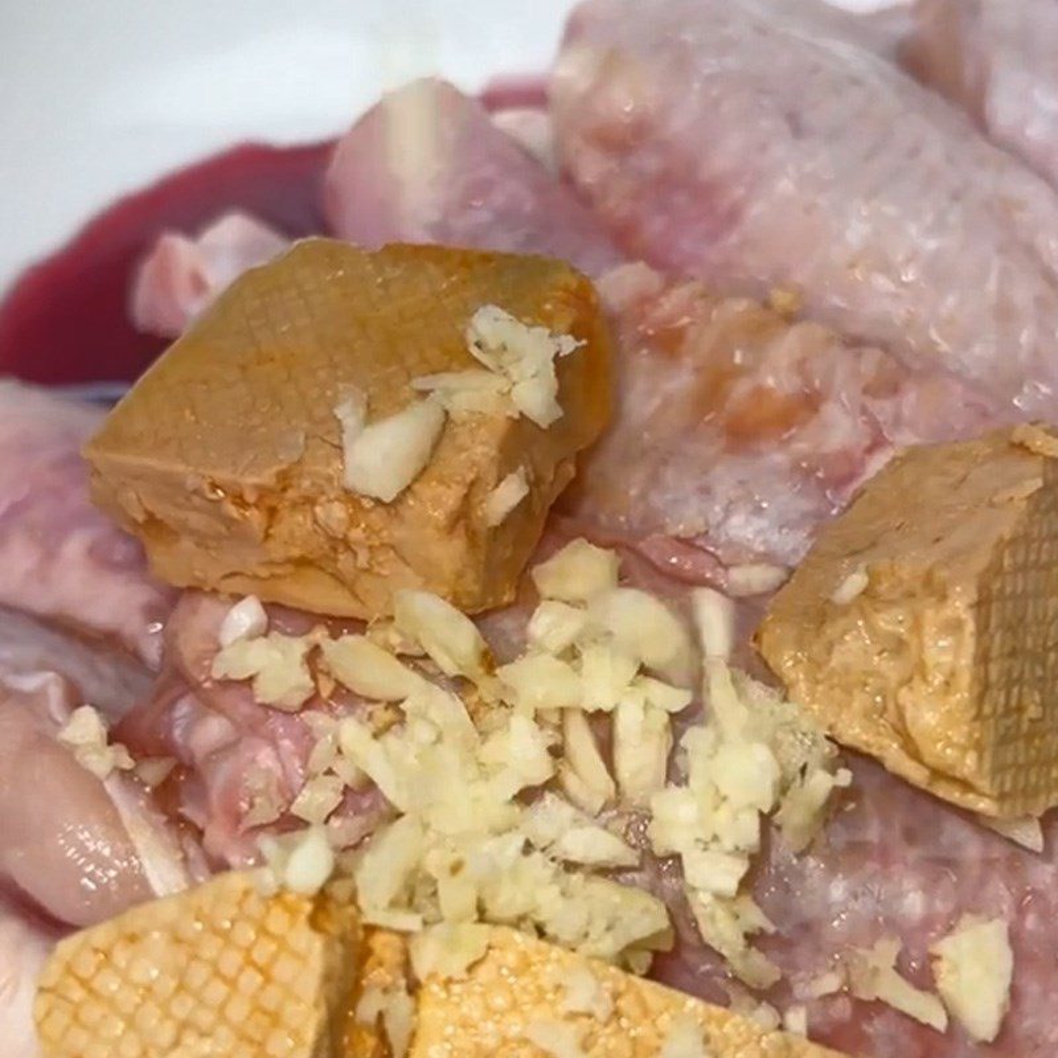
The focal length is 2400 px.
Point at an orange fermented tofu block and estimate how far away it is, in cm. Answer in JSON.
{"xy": [281, 430], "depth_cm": 17.8}
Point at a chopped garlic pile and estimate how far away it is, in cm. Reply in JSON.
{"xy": [546, 767], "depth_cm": 17.1}
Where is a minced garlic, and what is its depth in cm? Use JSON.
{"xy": [975, 975], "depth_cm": 17.4}
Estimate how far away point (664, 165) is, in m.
0.21
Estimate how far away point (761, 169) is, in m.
0.21
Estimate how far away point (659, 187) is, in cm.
21.2
